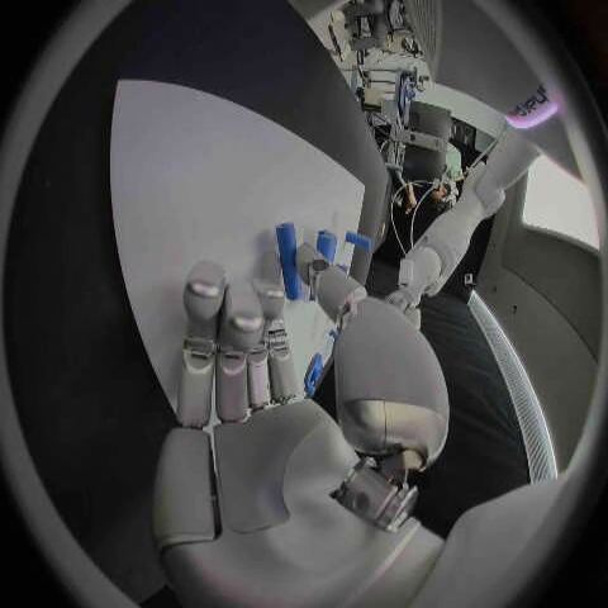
Is point x=165, y=297 more remote from the camera than point x=442, y=264? Reply YES or NO.
=> NO
please estimate depth for point x=217, y=179
In millimeters, please. A rough figure will do.
=> Around 83 mm.
What distance separates point x=250, y=205 from the camera? In millimeters, please. A rough figure will do.
=> About 111 mm.
Tell me the distance from the camera to point x=241, y=183. In millimeters, please. A rough figure will do.
=> Somewhere near 98 mm.
Please tell me the depth of point x=255, y=174 as seen from the camera. In millimeters, please. A rough figure will do.
=> Approximately 104 mm.
